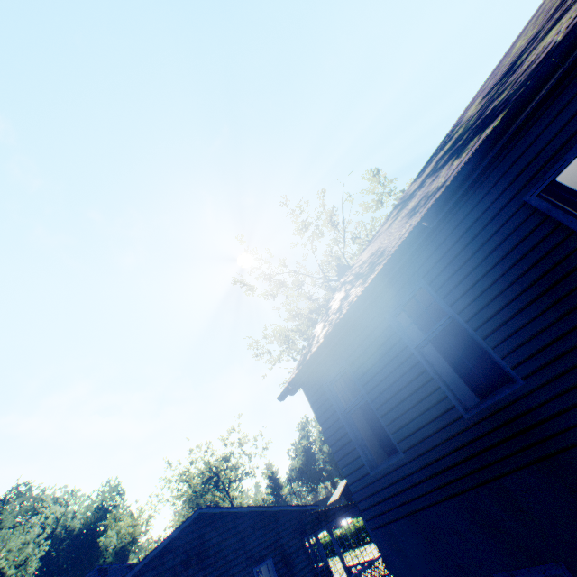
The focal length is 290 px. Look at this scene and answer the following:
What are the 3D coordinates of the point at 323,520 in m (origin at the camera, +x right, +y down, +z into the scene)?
(1.93, 12.93, 16.06)

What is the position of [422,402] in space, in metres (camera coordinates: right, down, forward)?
(2.33, 1.99, 5.02)

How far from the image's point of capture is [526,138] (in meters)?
3.91

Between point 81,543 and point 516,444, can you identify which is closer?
point 516,444

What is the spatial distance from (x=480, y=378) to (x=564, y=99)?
399cm

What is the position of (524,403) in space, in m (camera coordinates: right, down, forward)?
(3.17, 1.55, 3.88)

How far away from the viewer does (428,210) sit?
14.9 feet

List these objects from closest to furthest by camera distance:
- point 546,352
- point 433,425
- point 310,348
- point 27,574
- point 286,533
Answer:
point 546,352 → point 433,425 → point 310,348 → point 286,533 → point 27,574

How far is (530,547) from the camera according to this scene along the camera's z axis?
12.5 ft

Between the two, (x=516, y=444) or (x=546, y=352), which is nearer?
(x=546, y=352)

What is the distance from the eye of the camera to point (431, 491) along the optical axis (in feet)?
16.0

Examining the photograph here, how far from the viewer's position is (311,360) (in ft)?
22.2

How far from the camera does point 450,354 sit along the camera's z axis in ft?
16.5

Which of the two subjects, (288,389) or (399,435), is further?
(288,389)

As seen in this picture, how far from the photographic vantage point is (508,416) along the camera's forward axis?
13.2ft

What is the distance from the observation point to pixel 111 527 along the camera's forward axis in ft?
241

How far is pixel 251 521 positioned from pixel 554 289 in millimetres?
17459

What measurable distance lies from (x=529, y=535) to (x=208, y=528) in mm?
15065

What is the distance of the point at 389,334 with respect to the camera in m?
5.57

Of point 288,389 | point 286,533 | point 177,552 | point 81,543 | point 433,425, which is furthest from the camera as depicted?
point 81,543

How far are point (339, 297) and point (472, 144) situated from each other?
5560 mm

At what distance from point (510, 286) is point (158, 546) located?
1648cm

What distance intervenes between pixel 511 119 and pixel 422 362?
3.75 meters
